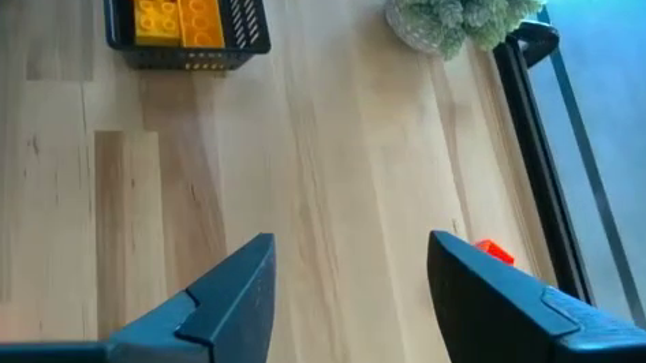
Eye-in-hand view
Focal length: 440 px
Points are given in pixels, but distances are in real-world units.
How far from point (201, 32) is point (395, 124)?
The distance from point (395, 124) to point (201, 32) is 0.193 m.
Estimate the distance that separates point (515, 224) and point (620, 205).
The estimated distance from point (620, 205) to point (515, 224) is 1.732 m.
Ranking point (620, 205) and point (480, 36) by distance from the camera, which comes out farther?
Of the pair point (620, 205) and point (480, 36), the one farther out is point (620, 205).
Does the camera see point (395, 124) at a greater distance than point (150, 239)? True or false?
True.
